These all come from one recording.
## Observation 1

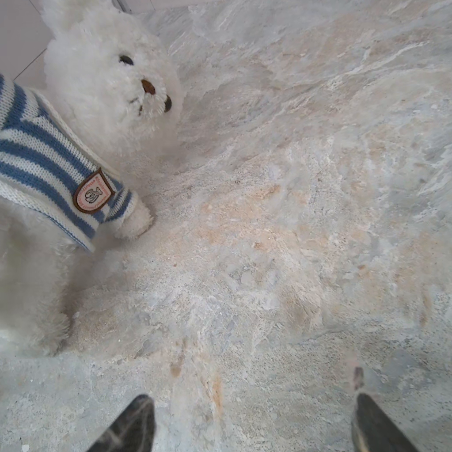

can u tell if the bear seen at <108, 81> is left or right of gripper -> Going by the photo, left.
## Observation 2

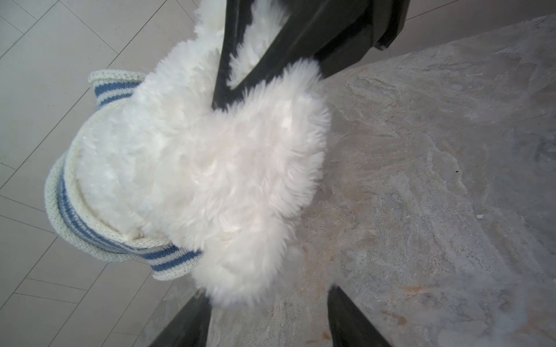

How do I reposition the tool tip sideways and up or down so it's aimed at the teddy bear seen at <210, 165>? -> Slide 26 millimeters left and 55 millimeters up.
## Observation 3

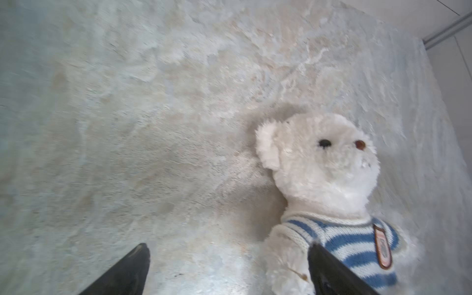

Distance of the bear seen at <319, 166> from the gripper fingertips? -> Distance is 131 millimeters.
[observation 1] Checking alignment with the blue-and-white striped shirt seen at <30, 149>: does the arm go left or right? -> Going by the photo, left.
